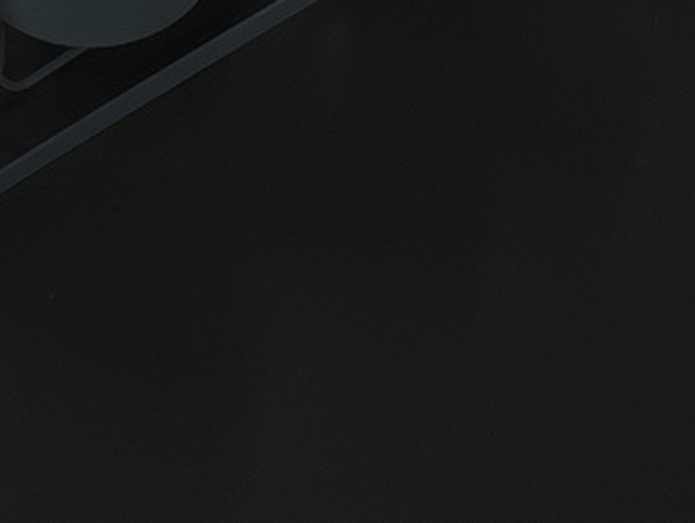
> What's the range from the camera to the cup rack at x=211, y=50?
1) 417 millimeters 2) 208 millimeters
1
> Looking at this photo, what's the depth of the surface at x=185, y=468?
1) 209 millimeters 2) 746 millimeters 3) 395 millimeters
3
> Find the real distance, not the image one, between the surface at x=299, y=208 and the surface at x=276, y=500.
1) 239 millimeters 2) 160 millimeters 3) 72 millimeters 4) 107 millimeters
4
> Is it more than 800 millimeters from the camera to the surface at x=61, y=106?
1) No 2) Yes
1
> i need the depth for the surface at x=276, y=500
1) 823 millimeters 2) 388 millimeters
2
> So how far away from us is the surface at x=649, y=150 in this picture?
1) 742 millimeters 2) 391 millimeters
2
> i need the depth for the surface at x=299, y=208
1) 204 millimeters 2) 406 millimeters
2
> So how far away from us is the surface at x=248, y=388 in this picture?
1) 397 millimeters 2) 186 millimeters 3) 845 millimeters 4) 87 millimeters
1
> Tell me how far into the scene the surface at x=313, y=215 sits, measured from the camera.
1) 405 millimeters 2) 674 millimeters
1
